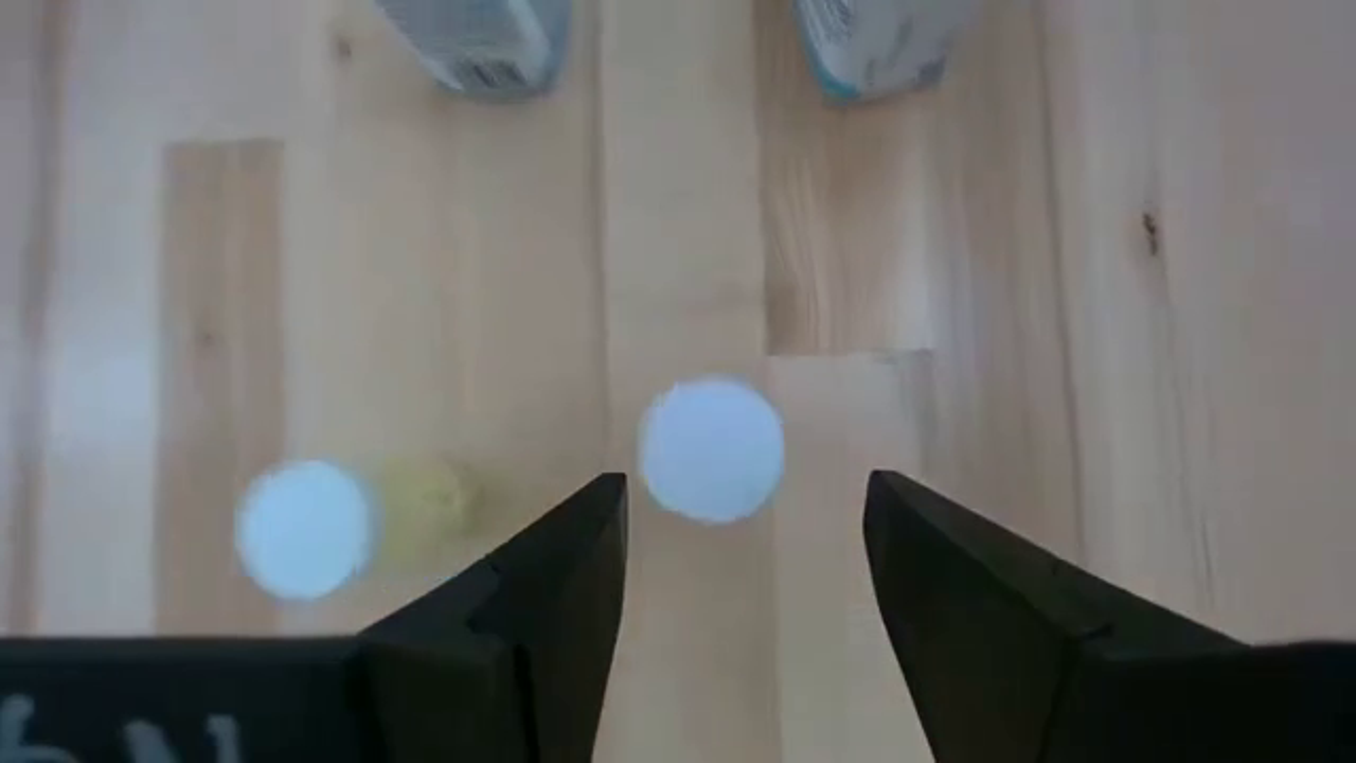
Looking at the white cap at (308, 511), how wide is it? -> 27 millimetres.
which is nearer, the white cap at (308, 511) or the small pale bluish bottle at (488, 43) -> The white cap.
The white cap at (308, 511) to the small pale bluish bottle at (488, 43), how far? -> 116 millimetres.
